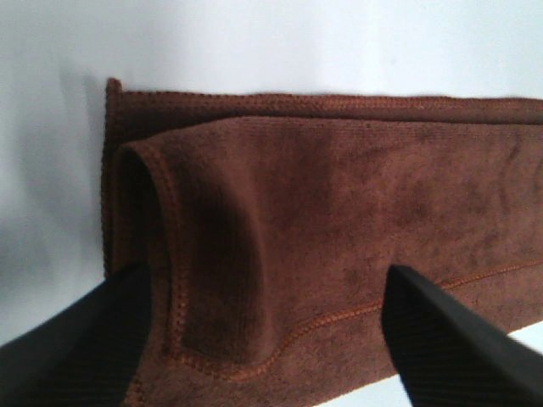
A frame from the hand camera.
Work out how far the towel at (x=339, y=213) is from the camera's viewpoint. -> 7.2 inches
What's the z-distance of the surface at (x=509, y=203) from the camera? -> 9.4 inches
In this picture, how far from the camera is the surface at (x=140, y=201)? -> 5.3 inches
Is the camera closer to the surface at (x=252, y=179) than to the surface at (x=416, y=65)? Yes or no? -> yes
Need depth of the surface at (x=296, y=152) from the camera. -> 6.6 inches
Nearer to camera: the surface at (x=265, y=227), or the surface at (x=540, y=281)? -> the surface at (x=265, y=227)
